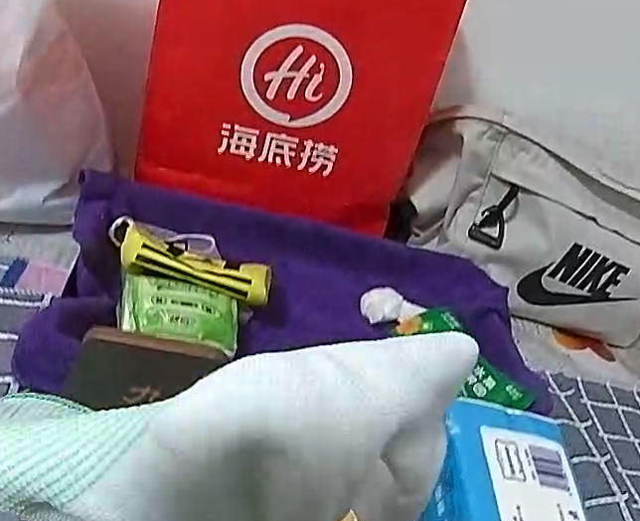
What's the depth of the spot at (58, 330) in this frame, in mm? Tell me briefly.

Roughly 323 mm.

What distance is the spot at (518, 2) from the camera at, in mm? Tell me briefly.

Estimated at 568 mm.

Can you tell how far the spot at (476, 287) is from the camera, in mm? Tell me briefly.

Approximately 531 mm.

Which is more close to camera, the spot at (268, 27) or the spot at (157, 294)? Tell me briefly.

That would be the spot at (157, 294).

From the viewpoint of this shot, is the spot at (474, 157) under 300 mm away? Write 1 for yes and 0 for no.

0

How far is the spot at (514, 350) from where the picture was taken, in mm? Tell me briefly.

467 mm.

